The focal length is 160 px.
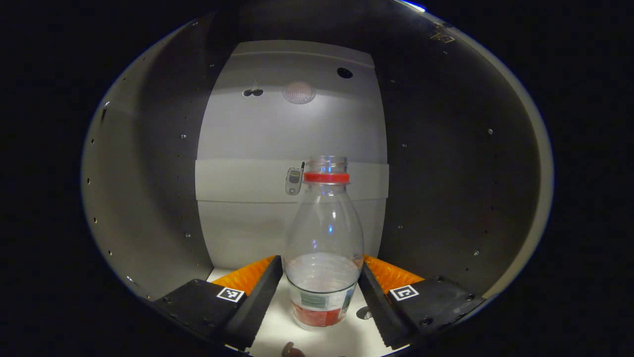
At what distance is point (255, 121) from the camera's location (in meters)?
0.24

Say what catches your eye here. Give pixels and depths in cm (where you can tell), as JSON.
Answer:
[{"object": "white cabinet floor", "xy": [275, 331]}, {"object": "light back panel", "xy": [292, 129], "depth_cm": 25.5}]

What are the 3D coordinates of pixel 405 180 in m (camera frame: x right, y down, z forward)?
(0.156, -0.001, 0.245)

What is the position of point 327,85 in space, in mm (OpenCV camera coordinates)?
(23, -219, 265)

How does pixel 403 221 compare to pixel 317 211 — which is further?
pixel 403 221

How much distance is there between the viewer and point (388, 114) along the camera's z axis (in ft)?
0.91

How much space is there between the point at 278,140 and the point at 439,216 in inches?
11.06

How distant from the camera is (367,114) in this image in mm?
284

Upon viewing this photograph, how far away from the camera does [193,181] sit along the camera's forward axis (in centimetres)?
20.7

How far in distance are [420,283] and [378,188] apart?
0.23m

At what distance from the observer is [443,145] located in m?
0.16

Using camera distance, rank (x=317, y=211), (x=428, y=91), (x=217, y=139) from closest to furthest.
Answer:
(x=317, y=211) → (x=428, y=91) → (x=217, y=139)

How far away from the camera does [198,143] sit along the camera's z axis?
0.22m

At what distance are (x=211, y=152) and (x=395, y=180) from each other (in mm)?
337

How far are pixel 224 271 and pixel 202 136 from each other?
0.971ft

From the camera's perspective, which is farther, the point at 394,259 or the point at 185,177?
the point at 394,259

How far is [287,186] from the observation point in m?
0.25

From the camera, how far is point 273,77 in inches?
9.53
